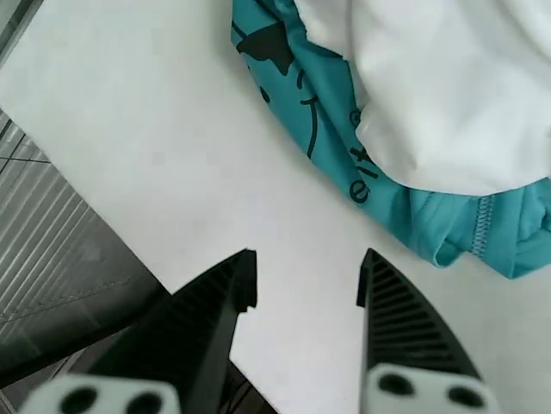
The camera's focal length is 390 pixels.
The teal shirt at [345, 128] is at a depth of 196 millimetres.
The distance from the white shirt at [448, 78] to the teal shirt at [345, 128] is 51 millimetres.
distance from the dark floor at [60, 249] to the surface at [355, 258] is roughly 548 millimetres
The dark floor at [60, 249] sits 613 millimetres from the camera.
From where the picture was taken, the white shirt at [448, 78] is about 168 millimetres away.
Straight-line distance, the surface at [535, 125] to the surface at [244, 65]: 157 millimetres.
Between the surface at [342, 170] and the surface at [535, 125], the greater distance from the camera belongs to the surface at [342, 170].
Of the surface at [115, 102] and the surface at [275, 110], the lower depth value goes to the surface at [275, 110].
